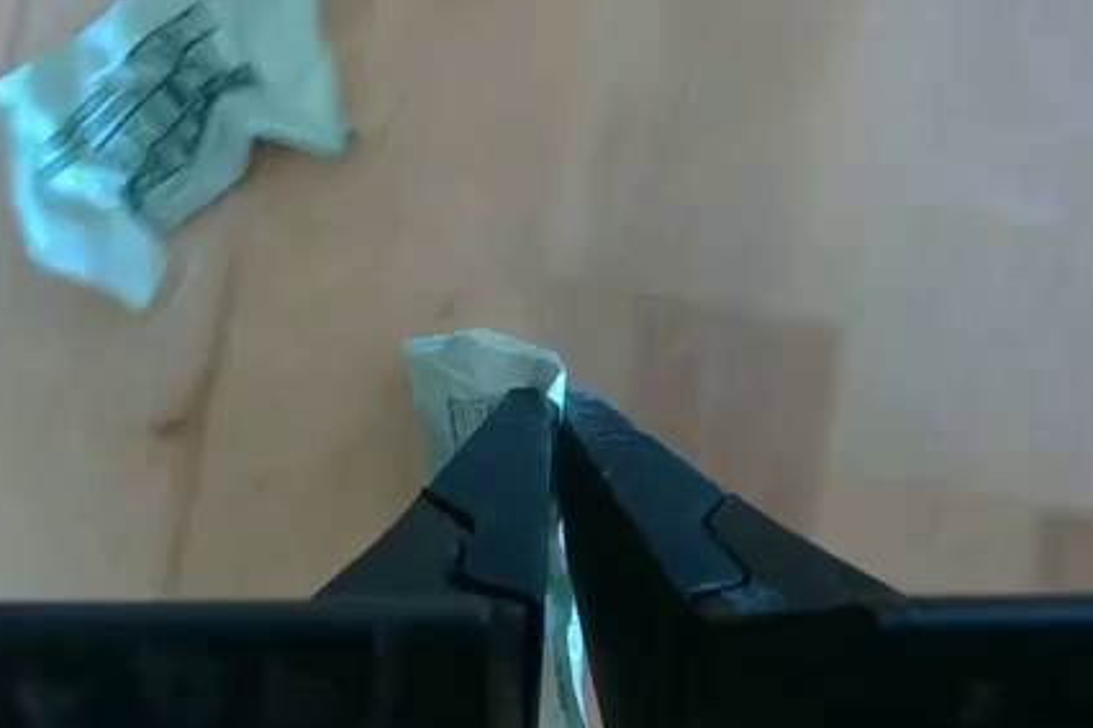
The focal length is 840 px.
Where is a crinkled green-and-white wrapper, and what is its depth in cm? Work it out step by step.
Position in the image: (196, 75)
Edges: (20, 227), (319, 33)
Size in pixels = sqrt((319 - 20)^2 + (227 - 33)^2) = 356 px
Real size ≈ 4.8 cm
Depth = focal length * real size / size in pixels = 840 * 4.8 / 356 = 11.3 cm
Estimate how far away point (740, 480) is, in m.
0.116
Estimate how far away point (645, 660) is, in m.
0.074
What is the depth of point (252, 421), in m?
0.120
